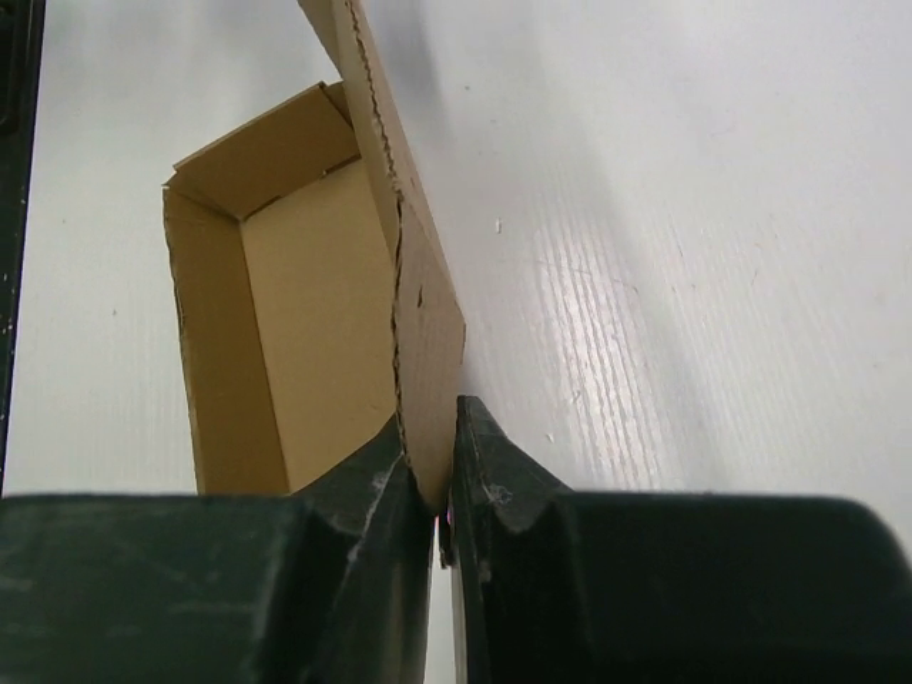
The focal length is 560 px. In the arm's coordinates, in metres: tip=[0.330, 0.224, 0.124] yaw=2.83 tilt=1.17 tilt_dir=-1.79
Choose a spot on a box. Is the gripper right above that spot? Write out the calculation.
Box: at (321, 317)
Going straight down, the gripper lands at: (499, 450)
Gap right in the picture ≈ -0.091 m
Gap up in the picture ≈ 0.070 m
Picture right, in the arm's axes = (cos(yaw), sin(yaw)) = (cos(2.83), sin(2.83)) = (-0.952, 0.307)
Picture up, in the arm's axes = (-sin(yaw), cos(yaw)) = (-0.307, -0.952)
Move = gap right · picture right + gap up · picture up = -0.091 · (-0.952, 0.307) + 0.070 · (-0.307, -0.952) = (0.065, -0.095) m
Goal = tip + move = (0.330, 0.224) + (0.065, -0.095) = (0.395, 0.129) m
Length of the move = √(0.065² + (-0.095)²) = 0.115 m
Lined up (within 0.02 m)? 0.115 ≥ 0.02, so no
